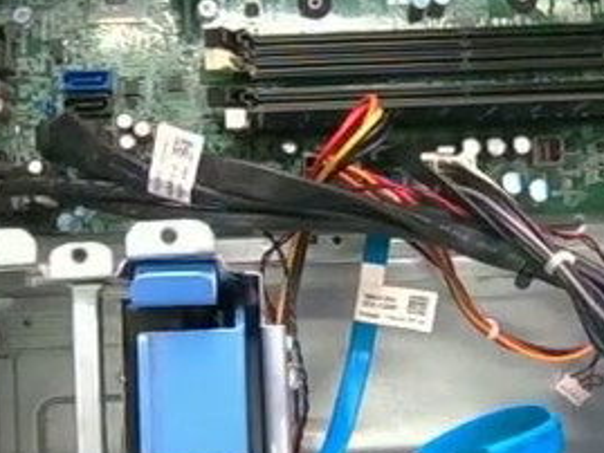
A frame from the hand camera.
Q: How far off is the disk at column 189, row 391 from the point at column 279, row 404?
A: Roughly 0.8in in a straight line.
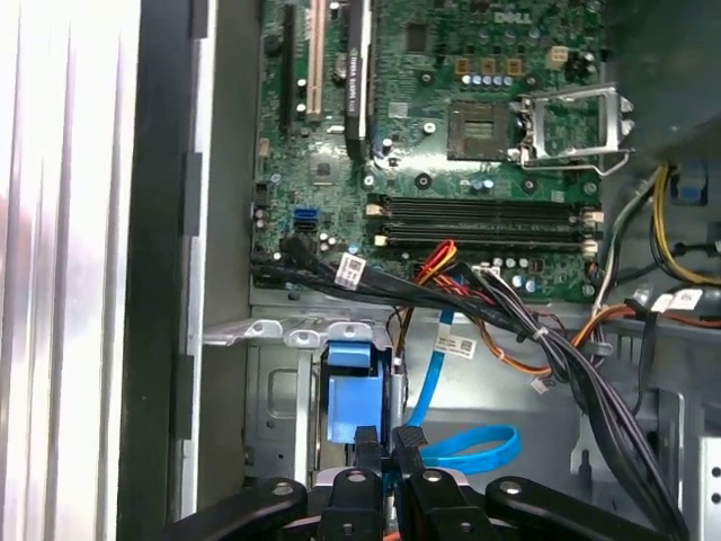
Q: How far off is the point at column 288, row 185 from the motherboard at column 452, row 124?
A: Roughly 4.9in in a straight line.
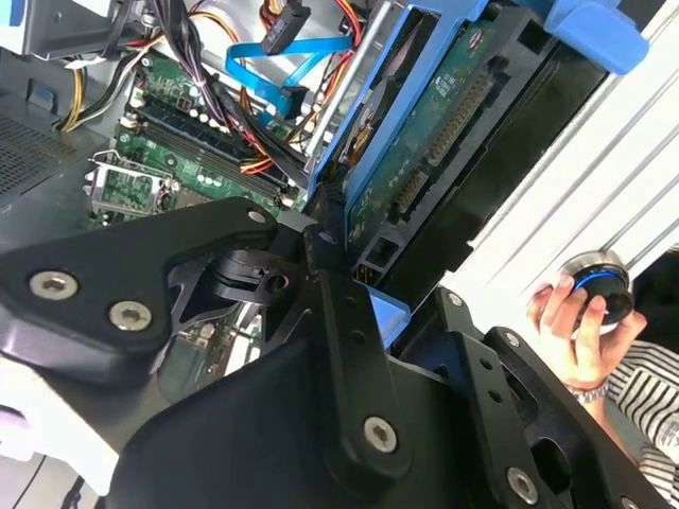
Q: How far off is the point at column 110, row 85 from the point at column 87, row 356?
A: Roughly 14.3in in a straight line.
